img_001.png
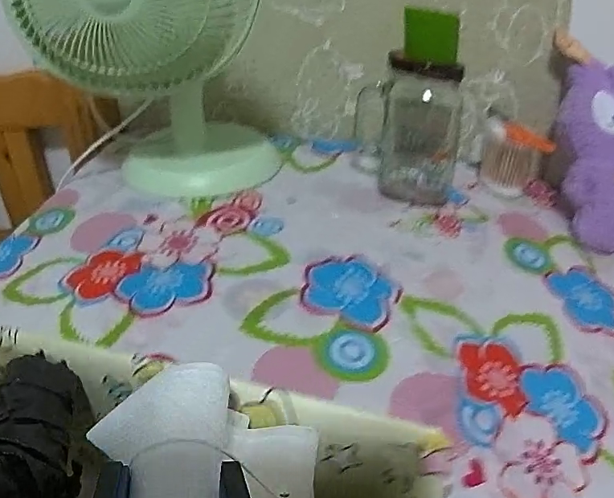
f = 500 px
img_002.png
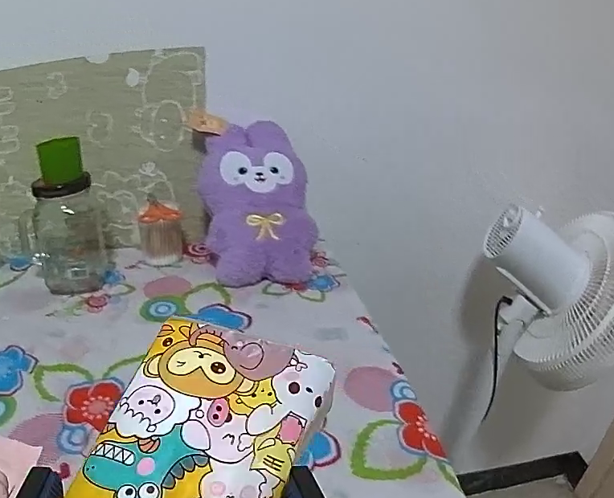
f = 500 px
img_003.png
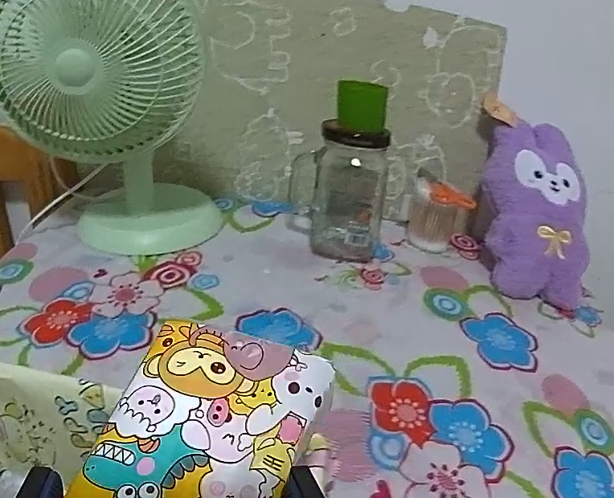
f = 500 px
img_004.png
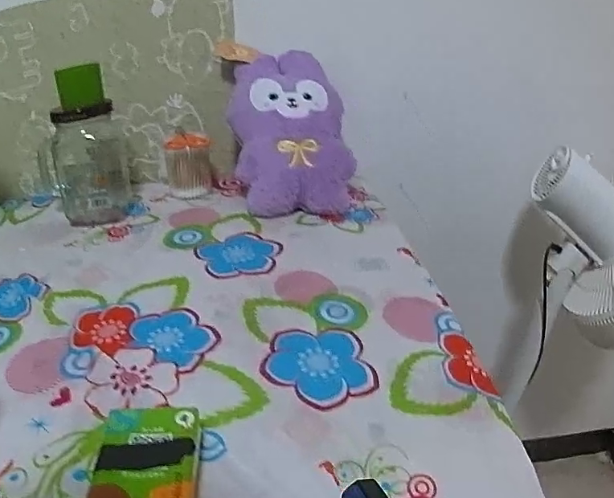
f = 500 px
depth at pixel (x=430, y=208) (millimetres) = 754
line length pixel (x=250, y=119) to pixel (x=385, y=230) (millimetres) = 194
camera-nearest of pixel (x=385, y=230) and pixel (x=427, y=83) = pixel (x=385, y=230)
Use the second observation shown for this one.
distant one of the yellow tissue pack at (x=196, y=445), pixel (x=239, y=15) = pixel (x=239, y=15)
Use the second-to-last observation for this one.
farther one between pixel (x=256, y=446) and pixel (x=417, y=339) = pixel (x=417, y=339)
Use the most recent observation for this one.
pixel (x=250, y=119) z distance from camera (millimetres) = 559
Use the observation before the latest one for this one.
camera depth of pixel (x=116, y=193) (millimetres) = 592
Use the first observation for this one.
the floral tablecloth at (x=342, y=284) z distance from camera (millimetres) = 368
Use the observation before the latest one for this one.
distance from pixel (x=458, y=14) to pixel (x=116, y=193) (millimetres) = 487
